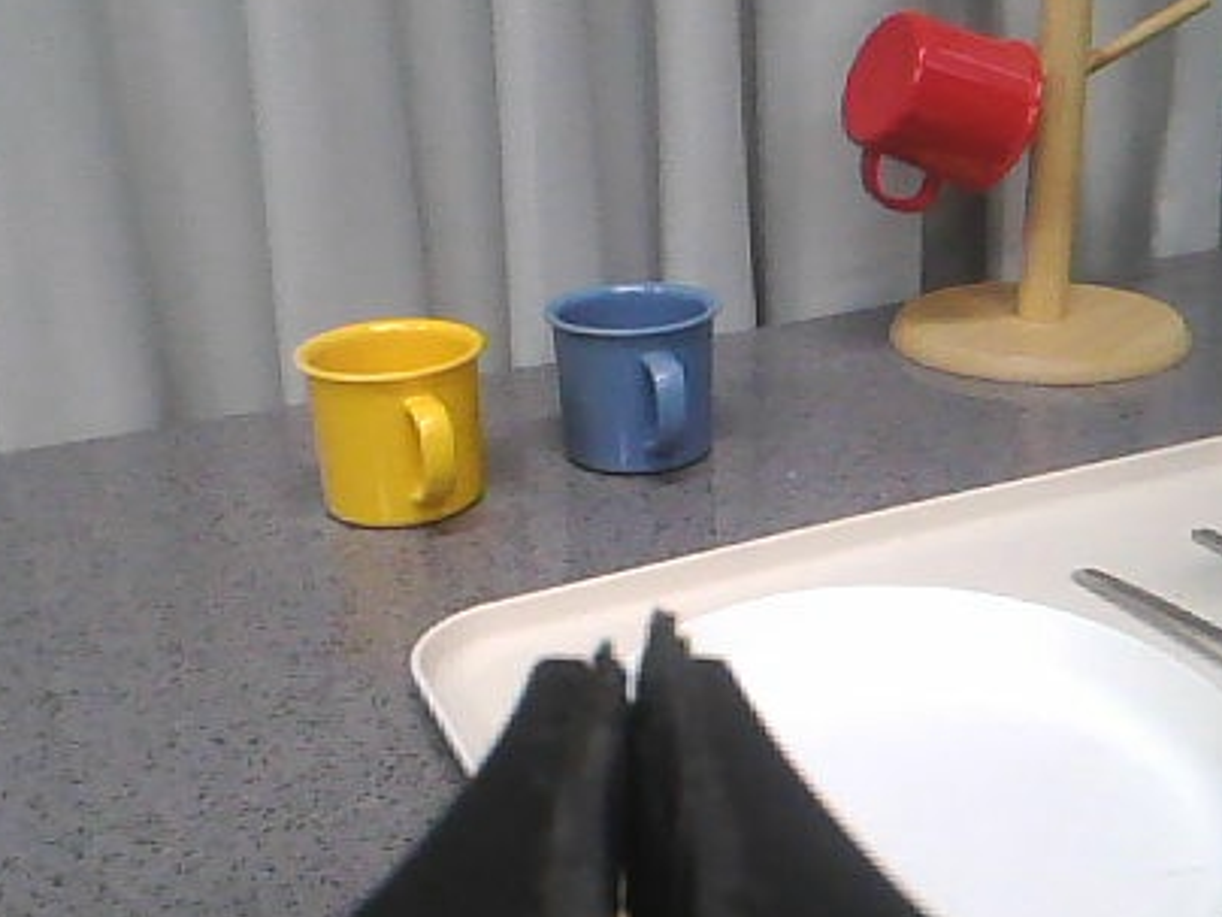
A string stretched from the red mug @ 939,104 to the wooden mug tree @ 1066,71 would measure 8.8 centimeters.
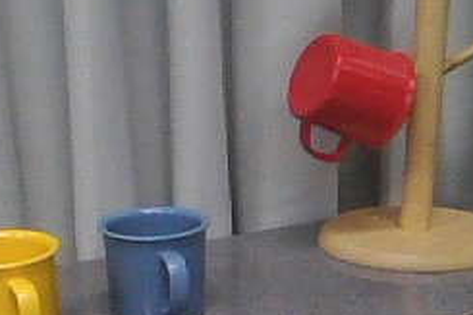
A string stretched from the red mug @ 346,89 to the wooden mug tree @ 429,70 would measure 9.0 centimeters.
